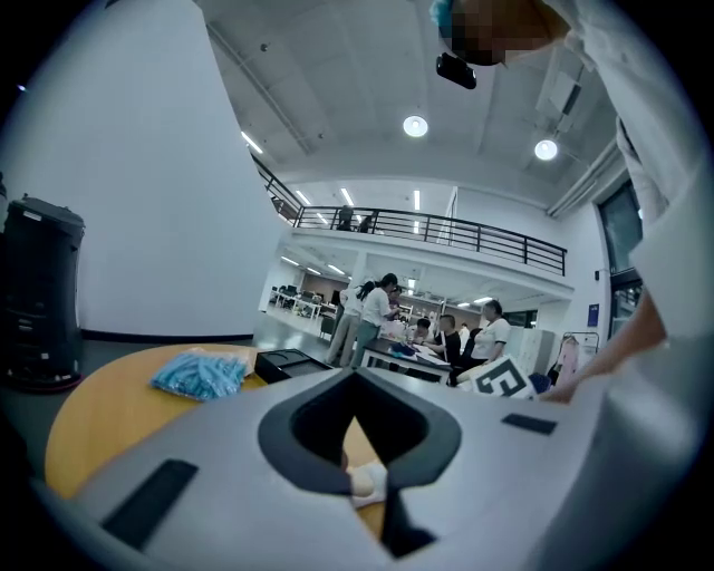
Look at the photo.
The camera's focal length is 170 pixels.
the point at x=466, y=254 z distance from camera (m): 3.16
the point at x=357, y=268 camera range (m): 4.01
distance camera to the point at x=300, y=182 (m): 5.22
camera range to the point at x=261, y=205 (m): 2.10
